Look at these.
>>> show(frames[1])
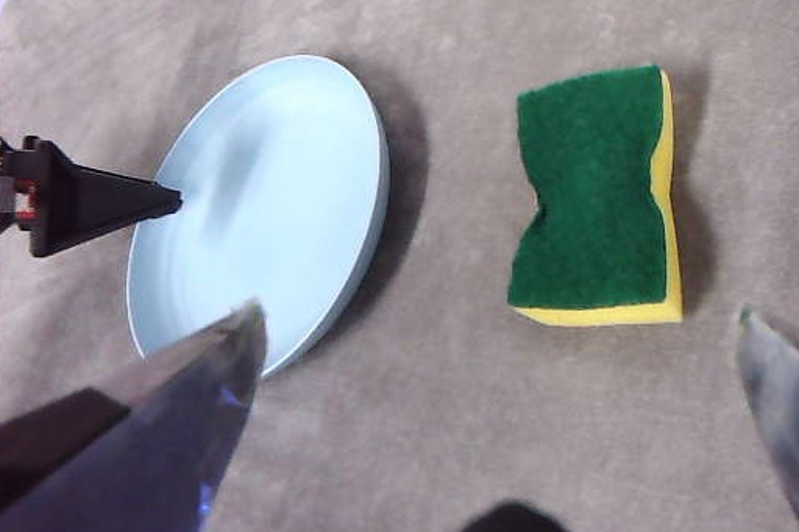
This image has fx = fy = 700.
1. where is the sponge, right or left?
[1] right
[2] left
1
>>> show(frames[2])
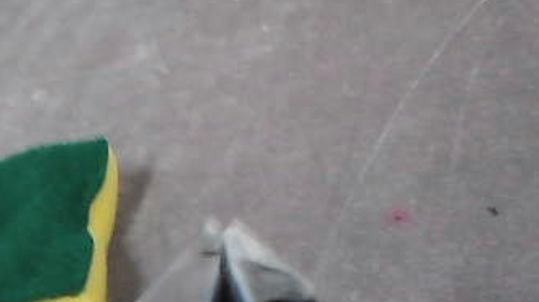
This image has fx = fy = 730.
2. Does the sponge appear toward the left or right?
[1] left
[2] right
1
